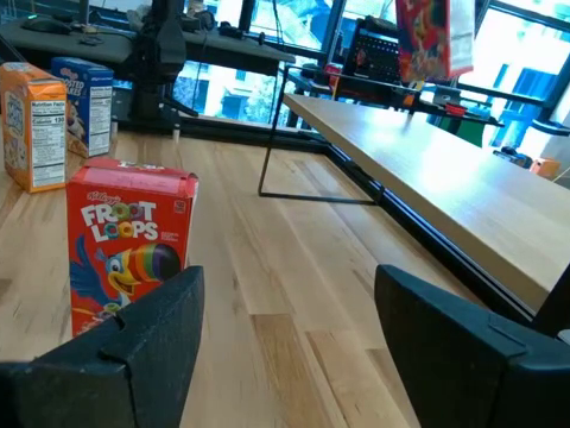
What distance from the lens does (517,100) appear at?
13.702 ft

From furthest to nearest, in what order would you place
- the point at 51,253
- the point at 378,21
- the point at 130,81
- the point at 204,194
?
the point at 378,21, the point at 130,81, the point at 204,194, the point at 51,253

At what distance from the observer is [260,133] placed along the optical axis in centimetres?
80.6

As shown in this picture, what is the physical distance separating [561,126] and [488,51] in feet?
3.710

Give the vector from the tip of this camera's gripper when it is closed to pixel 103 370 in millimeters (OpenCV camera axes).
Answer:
(-29, 4, -57)

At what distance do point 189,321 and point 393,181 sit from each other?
219 millimetres

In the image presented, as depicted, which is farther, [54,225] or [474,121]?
[474,121]

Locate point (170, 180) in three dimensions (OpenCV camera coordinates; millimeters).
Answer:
(-70, -21, 230)

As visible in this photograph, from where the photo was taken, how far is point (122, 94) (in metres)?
0.756

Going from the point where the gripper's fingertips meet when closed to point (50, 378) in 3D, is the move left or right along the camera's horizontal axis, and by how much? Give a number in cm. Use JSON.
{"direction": "left", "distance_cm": 2.8}

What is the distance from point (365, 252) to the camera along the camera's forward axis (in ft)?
1.580

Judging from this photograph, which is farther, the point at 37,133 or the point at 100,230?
the point at 37,133

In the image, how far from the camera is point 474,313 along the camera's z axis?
0.076 m

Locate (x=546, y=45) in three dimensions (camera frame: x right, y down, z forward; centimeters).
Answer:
(259.3, -167.2, 397.9)

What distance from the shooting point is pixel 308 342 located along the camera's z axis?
318 mm

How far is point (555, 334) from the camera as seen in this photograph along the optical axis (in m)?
0.172

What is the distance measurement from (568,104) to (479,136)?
1.883 metres

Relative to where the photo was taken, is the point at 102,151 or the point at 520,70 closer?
the point at 102,151

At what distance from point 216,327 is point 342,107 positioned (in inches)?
12.49

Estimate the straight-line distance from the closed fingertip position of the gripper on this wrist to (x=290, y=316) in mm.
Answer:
242

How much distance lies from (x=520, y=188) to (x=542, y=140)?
191.81 inches

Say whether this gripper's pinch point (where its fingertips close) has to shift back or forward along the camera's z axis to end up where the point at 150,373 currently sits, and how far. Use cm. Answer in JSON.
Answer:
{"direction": "back", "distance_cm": 4.3}

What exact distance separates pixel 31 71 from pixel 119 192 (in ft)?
0.896

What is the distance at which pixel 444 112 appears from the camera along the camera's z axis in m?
2.836

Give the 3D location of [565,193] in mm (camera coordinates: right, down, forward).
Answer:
(244, -18, 350)

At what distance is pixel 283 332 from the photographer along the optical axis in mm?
322

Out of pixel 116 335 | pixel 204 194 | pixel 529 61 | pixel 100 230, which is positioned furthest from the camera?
pixel 529 61
